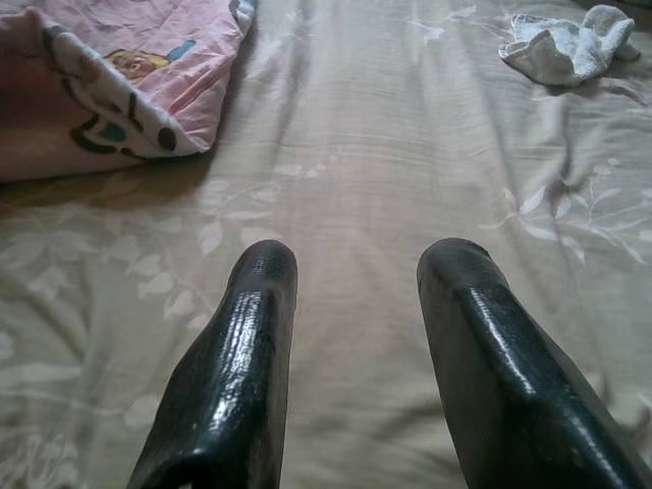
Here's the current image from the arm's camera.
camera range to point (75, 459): 0.240 m.
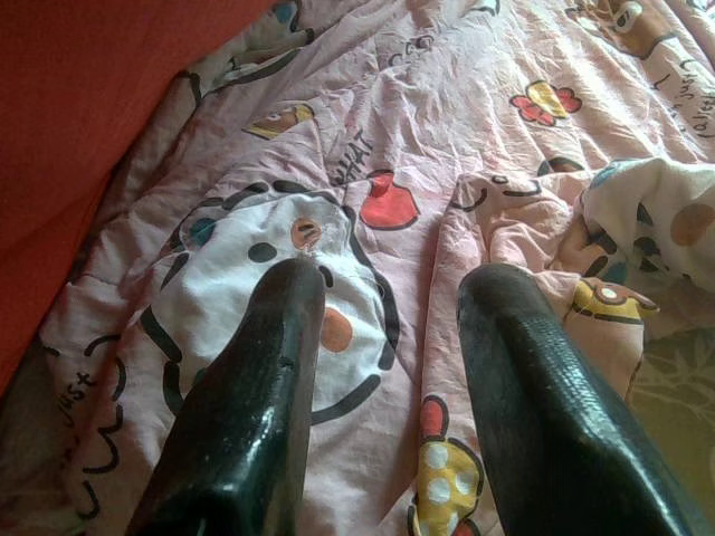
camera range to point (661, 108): 0.602 m.
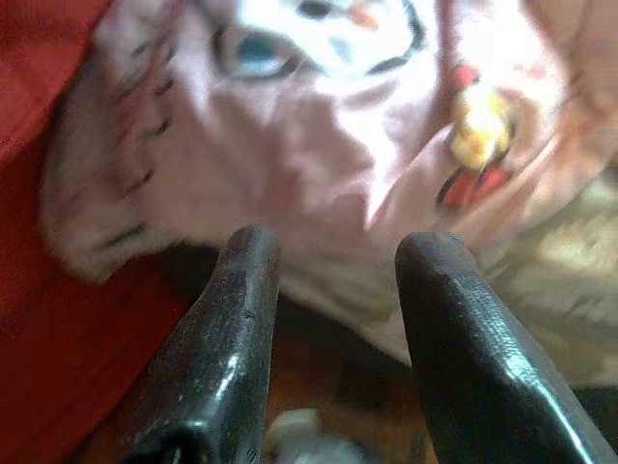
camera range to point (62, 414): 0.452 m.
